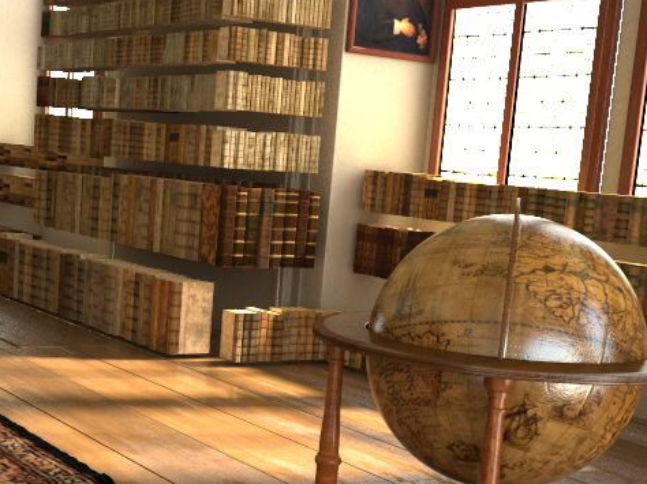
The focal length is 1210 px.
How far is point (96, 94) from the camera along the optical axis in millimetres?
10601

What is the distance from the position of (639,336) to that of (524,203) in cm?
432

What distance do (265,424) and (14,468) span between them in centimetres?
184

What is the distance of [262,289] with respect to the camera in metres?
9.97

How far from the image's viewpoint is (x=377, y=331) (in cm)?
391

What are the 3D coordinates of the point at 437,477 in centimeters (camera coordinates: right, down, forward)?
(57, 118, 601)

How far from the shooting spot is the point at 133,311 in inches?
363

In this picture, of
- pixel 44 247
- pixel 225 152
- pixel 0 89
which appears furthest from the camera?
pixel 0 89

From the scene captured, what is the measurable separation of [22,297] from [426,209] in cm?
421

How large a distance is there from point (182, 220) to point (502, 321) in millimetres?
5977

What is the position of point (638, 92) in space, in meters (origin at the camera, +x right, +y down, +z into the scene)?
(2.02, -0.95, 8.13)

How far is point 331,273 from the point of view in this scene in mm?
9481

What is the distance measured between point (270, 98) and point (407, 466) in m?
3.67

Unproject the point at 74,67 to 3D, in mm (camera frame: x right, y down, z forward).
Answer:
(-2245, -1567, 10992)

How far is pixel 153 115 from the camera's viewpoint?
38.0 ft

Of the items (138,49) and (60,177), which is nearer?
(138,49)

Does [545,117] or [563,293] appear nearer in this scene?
[563,293]

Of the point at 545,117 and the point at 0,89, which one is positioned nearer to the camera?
the point at 545,117

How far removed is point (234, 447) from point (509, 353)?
9.67ft

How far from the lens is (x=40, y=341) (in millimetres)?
9076

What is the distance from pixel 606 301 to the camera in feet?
12.2

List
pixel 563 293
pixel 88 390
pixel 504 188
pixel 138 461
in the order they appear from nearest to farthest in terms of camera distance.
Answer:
pixel 563 293, pixel 138 461, pixel 88 390, pixel 504 188

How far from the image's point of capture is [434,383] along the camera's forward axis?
369cm
